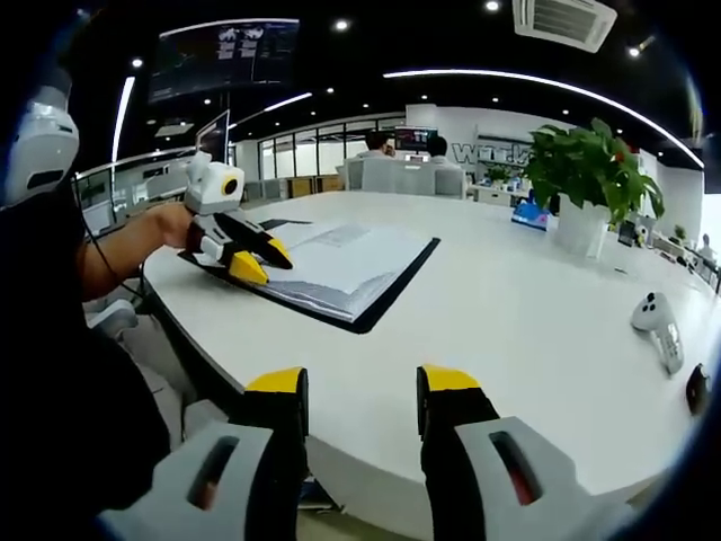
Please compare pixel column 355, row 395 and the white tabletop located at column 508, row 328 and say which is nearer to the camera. pixel column 355, row 395
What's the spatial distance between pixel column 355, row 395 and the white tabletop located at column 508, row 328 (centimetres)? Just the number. 16
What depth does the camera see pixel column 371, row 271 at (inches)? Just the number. 12
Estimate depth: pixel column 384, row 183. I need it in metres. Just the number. 1.42
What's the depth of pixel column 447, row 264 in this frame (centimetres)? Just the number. 34
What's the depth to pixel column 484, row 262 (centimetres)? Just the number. 34
